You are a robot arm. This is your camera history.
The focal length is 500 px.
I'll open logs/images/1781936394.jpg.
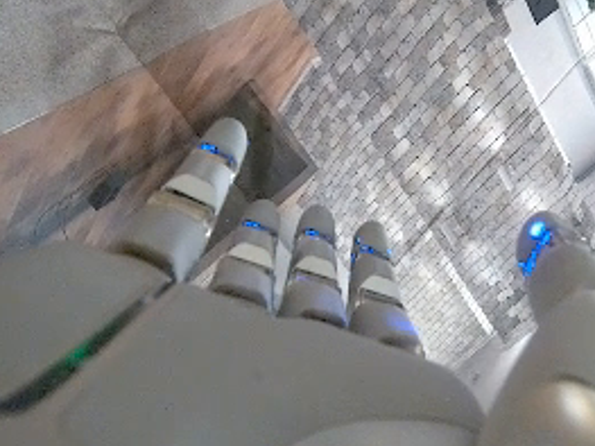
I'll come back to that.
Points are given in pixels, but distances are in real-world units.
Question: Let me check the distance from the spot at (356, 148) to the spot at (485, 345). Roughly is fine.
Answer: 34 cm.

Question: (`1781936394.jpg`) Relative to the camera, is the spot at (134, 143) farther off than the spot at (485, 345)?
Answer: No.

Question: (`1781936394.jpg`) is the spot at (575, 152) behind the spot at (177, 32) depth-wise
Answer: Yes.

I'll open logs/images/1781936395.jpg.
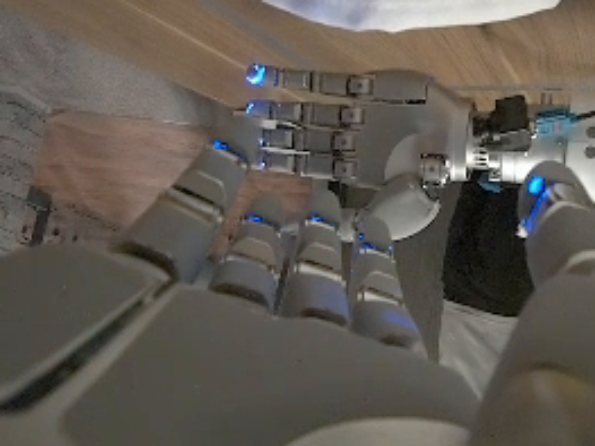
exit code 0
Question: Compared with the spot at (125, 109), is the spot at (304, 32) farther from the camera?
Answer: No.

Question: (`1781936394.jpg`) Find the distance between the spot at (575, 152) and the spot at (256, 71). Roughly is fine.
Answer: 55 cm.

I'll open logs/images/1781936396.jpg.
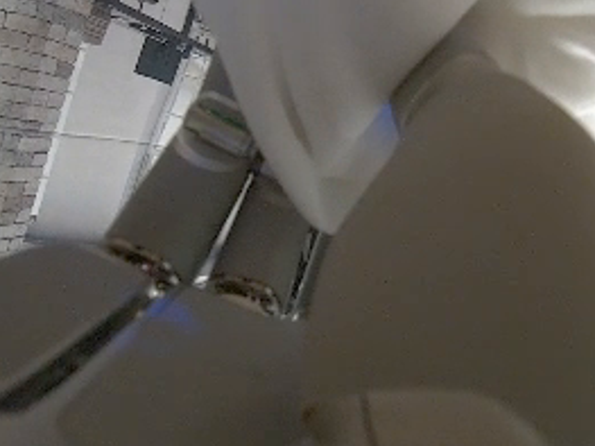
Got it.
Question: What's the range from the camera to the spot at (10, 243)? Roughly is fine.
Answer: 77 cm.

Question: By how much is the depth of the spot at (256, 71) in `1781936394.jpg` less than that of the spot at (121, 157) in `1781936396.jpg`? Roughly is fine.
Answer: 23 cm.

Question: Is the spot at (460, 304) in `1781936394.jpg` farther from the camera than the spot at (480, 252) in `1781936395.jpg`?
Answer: No.

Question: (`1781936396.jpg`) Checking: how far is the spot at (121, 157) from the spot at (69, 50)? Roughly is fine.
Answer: 17 cm.

